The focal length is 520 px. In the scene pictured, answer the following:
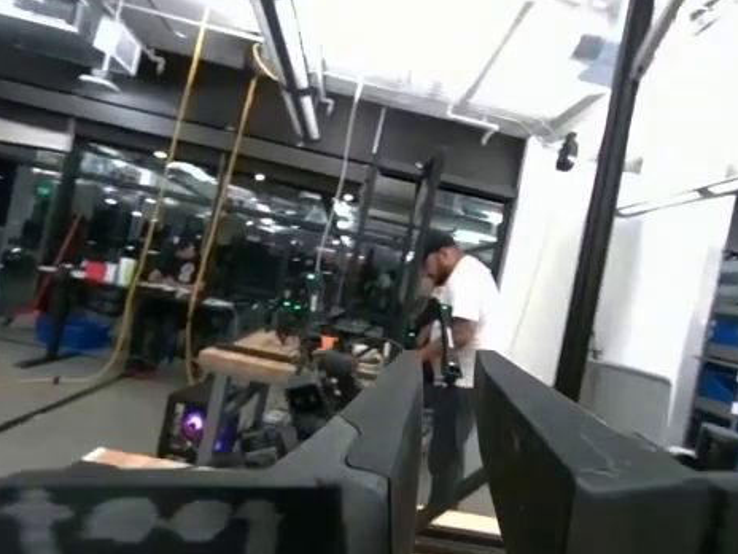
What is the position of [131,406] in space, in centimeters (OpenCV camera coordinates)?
(-157.2, 86.4, 351.8)

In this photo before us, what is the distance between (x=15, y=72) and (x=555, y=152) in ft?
15.168

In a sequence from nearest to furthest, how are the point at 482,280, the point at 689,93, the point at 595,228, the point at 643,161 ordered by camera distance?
1. the point at 595,228
2. the point at 482,280
3. the point at 689,93
4. the point at 643,161

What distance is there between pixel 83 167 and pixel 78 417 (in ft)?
7.916

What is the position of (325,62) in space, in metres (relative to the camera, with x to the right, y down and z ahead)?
(-0.358, -1.802, 4.397)

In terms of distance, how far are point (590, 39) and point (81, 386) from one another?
422.3 centimetres

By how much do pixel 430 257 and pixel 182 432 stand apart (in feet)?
5.001

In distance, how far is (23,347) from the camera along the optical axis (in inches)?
169.61

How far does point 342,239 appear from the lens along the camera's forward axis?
450.2cm

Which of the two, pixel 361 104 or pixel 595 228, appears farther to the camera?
pixel 361 104

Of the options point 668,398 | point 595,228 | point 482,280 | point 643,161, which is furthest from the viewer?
point 643,161

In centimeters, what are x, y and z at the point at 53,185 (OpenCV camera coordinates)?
(-274.0, -79.6, 468.3)

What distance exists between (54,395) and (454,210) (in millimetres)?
3270

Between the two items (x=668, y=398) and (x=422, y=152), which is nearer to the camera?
(x=668, y=398)

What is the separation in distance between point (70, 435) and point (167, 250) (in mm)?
1779

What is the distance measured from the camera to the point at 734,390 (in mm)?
4366

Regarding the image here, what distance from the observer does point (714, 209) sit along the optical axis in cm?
411.4

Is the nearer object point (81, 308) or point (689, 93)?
point (689, 93)

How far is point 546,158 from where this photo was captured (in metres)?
4.083

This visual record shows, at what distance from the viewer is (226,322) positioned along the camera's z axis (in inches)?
166.92

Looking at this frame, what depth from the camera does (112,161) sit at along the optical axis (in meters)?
4.634

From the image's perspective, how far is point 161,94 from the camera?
4.678m

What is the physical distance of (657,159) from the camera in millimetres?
4141
